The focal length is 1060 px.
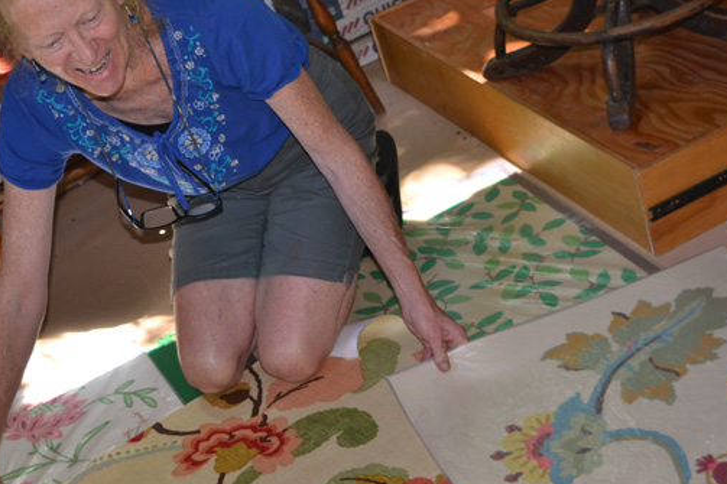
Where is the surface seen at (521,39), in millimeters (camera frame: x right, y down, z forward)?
(382, -491, 2583)

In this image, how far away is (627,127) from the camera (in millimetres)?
2264

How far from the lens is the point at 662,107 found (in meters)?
2.31

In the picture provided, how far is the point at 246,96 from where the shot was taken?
1.96 m

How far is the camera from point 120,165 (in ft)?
6.61

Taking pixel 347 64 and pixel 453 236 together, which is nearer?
pixel 453 236

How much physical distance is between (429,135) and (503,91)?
0.39m

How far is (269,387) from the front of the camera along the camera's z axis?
2.16m

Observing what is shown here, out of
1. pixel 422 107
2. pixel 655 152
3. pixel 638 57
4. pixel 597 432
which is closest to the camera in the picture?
pixel 597 432

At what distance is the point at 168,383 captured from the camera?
2268 millimetres

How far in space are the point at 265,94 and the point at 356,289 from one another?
0.66 m

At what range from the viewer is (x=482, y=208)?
2.51m

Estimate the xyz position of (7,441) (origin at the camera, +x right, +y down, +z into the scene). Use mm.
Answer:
(-745, 418, 2205)

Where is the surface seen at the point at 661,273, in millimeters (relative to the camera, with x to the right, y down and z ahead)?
(586, 63, 2108)

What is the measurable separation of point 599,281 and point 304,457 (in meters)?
0.70

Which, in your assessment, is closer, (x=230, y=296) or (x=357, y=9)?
(x=230, y=296)

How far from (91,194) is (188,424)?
52.5 inches

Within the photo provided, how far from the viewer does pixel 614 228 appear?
2.31 meters

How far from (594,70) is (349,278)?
849 mm

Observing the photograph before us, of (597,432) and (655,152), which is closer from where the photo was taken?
(597,432)

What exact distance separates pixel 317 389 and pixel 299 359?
0.24 ft

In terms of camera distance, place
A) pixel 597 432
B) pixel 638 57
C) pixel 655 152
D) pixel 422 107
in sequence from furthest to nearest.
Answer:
1. pixel 422 107
2. pixel 638 57
3. pixel 655 152
4. pixel 597 432

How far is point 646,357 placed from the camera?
191cm
